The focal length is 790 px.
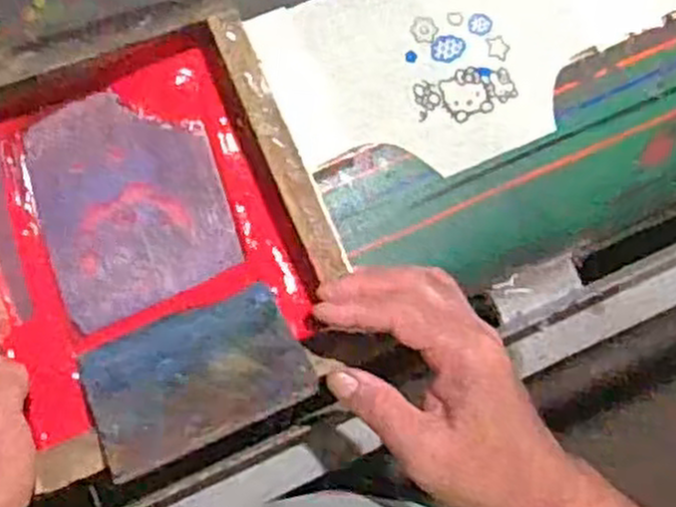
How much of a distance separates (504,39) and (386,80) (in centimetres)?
9.1

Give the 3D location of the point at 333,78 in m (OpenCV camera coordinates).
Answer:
(-0.003, -0.122, 0.547)

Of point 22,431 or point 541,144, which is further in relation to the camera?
point 541,144

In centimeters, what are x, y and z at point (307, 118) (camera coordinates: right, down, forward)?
(-2.1, -9.3, 54.0)

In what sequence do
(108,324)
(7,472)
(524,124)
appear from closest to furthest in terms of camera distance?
(7,472) < (108,324) < (524,124)

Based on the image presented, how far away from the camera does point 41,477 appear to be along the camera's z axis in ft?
1.442

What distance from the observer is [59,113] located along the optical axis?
0.509 meters

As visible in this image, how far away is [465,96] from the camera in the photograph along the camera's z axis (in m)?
0.558

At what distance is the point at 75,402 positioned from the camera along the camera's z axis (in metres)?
0.477

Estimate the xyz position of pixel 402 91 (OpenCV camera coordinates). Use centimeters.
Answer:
(4.5, -11.3, 55.4)

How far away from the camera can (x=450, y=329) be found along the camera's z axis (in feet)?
1.361

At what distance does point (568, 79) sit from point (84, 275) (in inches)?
14.24

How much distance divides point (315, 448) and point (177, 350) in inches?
4.68

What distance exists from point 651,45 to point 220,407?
1.329ft

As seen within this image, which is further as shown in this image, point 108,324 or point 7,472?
point 108,324

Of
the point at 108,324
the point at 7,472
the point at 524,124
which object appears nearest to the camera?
the point at 7,472

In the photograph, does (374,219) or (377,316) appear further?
(374,219)

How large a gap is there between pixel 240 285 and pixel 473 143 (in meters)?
0.190

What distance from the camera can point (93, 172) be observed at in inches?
20.23

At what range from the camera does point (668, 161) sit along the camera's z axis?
23.13 inches

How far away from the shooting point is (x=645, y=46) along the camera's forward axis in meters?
0.587

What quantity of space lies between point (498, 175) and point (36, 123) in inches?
12.42

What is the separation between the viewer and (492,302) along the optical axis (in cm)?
55.2
